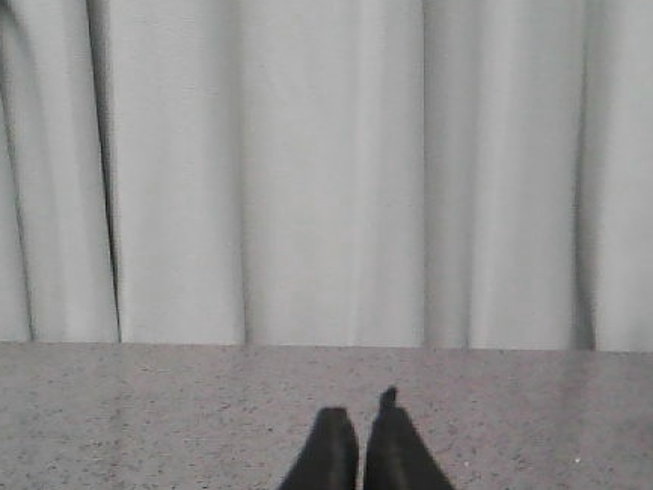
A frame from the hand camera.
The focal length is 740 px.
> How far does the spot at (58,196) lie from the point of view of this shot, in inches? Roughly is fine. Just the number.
24
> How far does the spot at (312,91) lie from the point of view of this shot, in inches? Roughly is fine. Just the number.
25
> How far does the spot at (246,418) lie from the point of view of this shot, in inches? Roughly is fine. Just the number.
20
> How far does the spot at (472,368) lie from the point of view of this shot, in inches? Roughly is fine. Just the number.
24
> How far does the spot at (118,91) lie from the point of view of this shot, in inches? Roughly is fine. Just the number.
24
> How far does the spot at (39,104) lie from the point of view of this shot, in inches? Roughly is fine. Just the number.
24
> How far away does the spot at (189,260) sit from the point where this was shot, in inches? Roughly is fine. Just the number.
25
